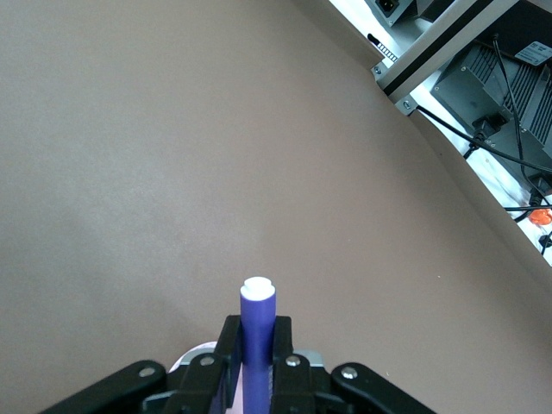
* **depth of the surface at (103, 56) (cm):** 30.9
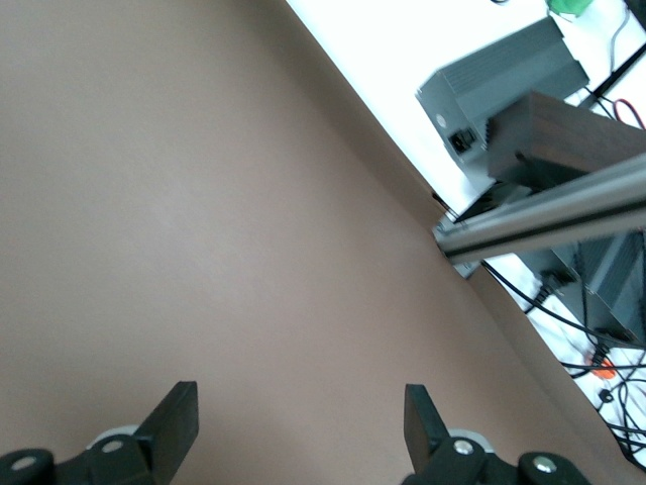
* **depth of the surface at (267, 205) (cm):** 43.5
